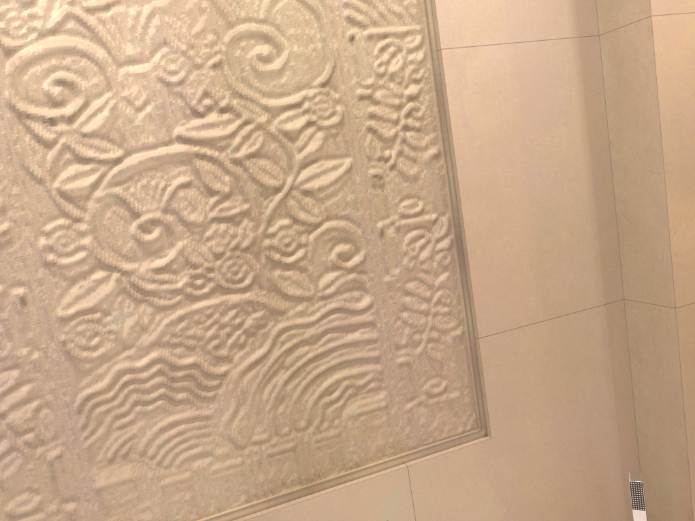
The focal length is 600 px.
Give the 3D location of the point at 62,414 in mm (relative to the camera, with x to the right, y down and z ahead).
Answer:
(-522, 283, 1108)

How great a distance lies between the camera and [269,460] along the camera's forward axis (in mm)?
1249

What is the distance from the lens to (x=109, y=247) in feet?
3.66

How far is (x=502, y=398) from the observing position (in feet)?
4.60

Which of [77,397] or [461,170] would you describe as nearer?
[77,397]

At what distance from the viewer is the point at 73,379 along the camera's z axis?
1.11 meters

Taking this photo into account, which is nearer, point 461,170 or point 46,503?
point 46,503

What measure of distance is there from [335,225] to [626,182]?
2.34ft

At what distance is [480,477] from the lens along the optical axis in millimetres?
1399

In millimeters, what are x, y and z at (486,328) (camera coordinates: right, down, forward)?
(316, 156, 1374)

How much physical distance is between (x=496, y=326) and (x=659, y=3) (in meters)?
0.78

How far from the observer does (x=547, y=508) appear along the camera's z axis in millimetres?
1472

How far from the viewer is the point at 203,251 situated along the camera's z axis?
3.85ft

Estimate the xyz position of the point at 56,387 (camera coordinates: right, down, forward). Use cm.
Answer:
(-53, 23, 110)

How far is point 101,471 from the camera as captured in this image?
1.14 meters

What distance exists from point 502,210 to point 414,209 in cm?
21

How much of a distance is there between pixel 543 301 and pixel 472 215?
283mm

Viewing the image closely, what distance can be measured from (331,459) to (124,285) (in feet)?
1.85

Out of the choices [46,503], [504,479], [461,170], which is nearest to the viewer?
[46,503]

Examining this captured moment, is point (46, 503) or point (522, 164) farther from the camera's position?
point (522, 164)

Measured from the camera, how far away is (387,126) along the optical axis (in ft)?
4.21

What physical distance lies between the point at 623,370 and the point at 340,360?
2.46 ft

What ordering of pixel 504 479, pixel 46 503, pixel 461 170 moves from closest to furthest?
pixel 46 503, pixel 461 170, pixel 504 479
